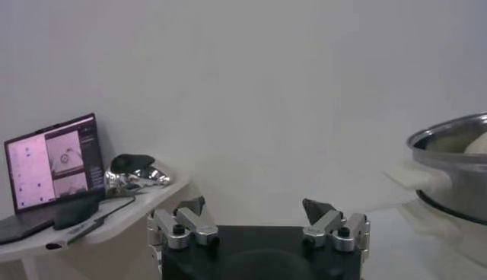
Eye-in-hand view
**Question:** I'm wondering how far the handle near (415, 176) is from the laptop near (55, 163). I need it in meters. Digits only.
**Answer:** 0.937

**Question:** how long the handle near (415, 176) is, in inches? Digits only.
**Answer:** 3.1

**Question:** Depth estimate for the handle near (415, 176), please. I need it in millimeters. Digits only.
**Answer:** 297

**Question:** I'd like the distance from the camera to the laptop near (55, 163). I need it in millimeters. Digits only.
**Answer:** 781

